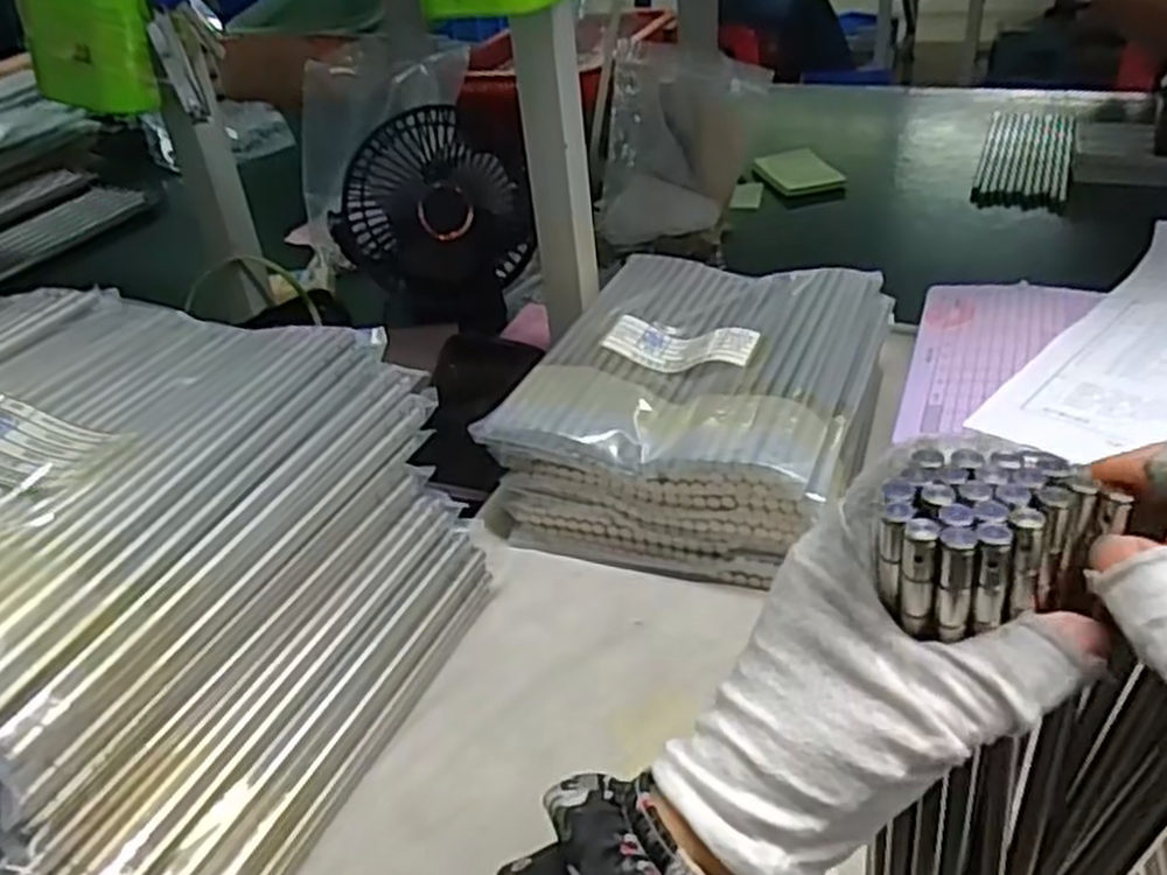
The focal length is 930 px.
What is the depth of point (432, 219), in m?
0.69
